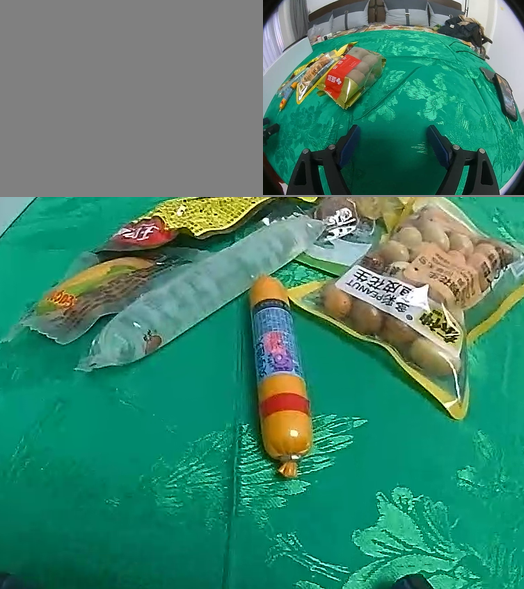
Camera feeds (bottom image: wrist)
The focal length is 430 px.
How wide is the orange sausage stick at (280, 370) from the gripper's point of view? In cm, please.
Roughly 1.5 cm.
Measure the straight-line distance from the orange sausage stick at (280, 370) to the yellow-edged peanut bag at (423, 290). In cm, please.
roughly 8.2 cm
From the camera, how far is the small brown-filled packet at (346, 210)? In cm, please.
About 21.6 cm from the camera.
